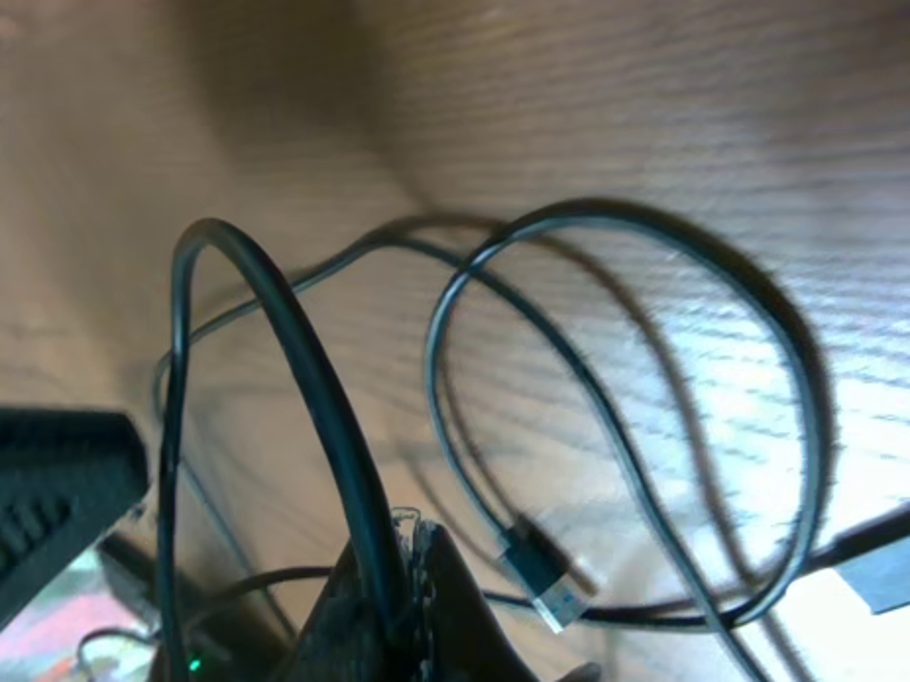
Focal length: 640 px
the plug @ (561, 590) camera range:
21 centimeters
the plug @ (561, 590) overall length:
4 centimeters
